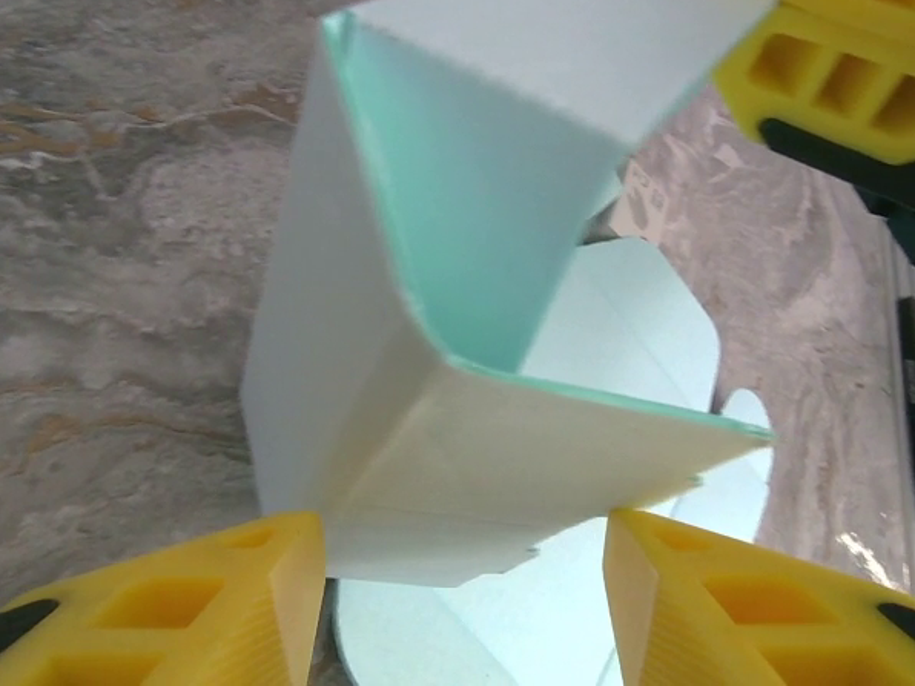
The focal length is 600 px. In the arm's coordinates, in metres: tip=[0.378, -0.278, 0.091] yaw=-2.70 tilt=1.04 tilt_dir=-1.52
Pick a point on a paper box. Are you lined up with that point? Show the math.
Paper box: at (464, 211)
Going straight down, the gripper lands at: (411, 554)
Error right in the image ≈ -0.023 m, ignoring height (the point only appears right of the landing spot because of the viewpoint)
Error up in the image ≈ 0.030 m
Image right, in the arm's axes = (cos(yaw), sin(yaw)) = (cos(-2.70), sin(-2.70)) = (-0.904, -0.427)
Image up, in the arm's axes = (-sin(yaw), cos(yaw)) = (0.427, -0.904)
Move = error right × image right + error up × image up = -0.023 × (-0.904, -0.427) + 0.030 × (0.427, -0.904) = (0.034, -0.017) m
New position = tip + move = (0.378, -0.278) + (0.034, -0.017) = (0.412, -0.295) m
Distance to move = √(0.034² + (-0.017)²) = 0.038 m
Lined up (within 0.02 m)? 0.038 ≥ 0.02, so no
